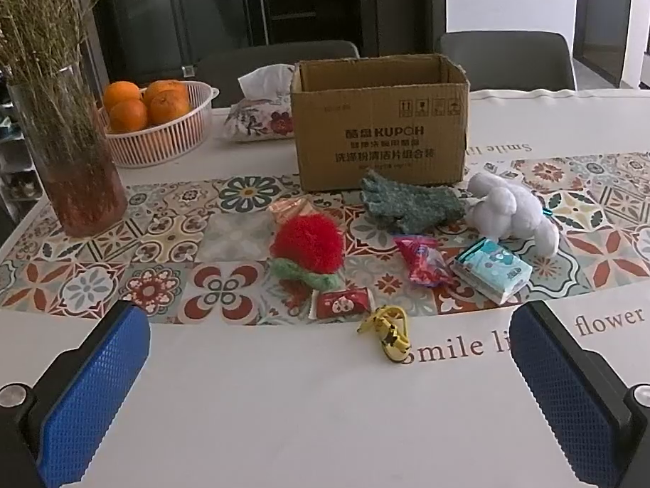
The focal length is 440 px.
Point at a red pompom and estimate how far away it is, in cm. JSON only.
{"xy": [308, 240], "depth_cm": 43.4}
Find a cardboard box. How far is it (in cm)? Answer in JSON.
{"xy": [391, 115], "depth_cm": 54.9}
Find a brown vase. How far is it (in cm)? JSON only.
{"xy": [55, 109], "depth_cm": 47.9}
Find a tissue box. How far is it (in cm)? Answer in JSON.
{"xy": [486, 266], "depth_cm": 42.9}
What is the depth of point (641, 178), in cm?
57.4
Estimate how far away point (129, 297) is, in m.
0.47
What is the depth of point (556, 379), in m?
0.08
